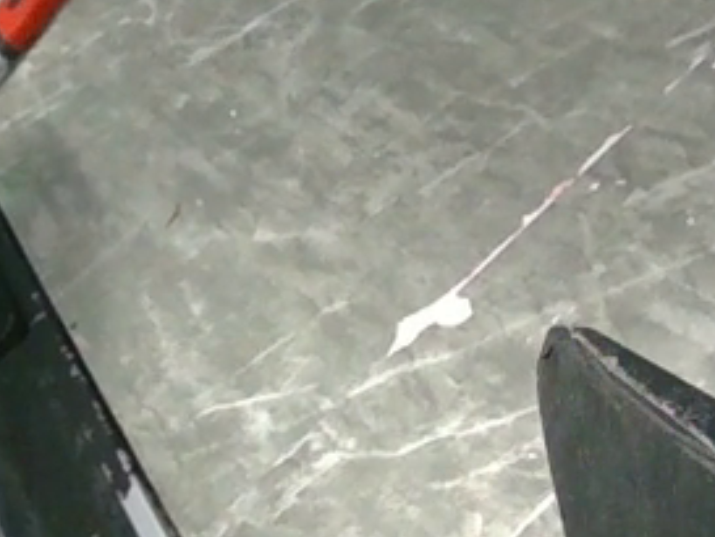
Prompt: what is distance of the table near 213,357 to the camera
[mm]
Response: 447

Prompt: Can you tell how far the spot at 85,258 is from the camera in mm?
Response: 506

Prompt: Looking at this photo, what's the depth of the spot at 640,491 in mm?
Response: 115

Prompt: is the spot at 378,318 closer than 200 mm to the camera
Response: nope

Prompt: Given the spot at 616,182 and the spot at 153,176, return the one closer to the camera.
Response: spot at 616,182

Prompt: How far from the camera would you say the spot at 124,286 is in mm?
Response: 487

